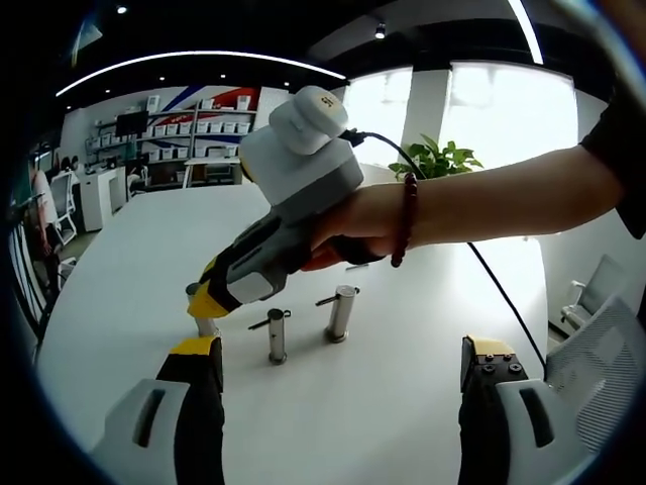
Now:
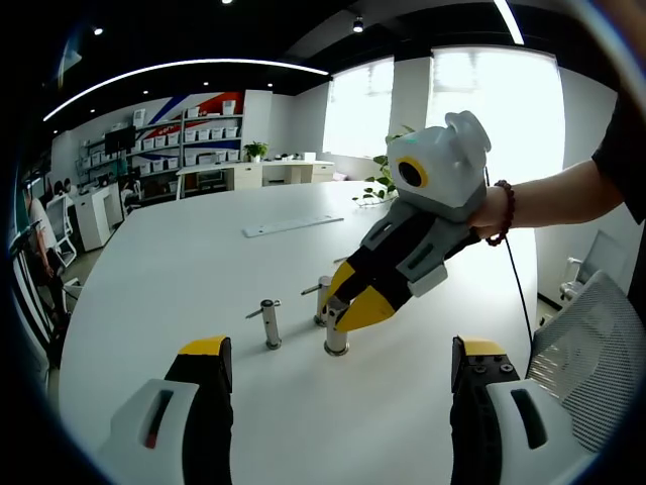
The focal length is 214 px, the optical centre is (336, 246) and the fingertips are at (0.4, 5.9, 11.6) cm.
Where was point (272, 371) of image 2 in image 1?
[275, 384]
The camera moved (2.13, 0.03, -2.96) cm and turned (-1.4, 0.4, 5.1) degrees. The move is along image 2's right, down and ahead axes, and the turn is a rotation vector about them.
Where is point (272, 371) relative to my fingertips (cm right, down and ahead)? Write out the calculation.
Match in image 1: (275, 384)
Lens distortion: too large to triangulate
Estimated depth ≈ 18.6 cm
Right of the camera ≈ -6.7 cm
Down from the camera ≈ 12.9 cm
From the fingertips = (right, down, depth) - fingertips = (-6.7, 12.9, 18.6) - (0.4, 5.9, 11.6) = (-7.1, 7.0, 7.0) cm
Is that point where the fingertips would close? no
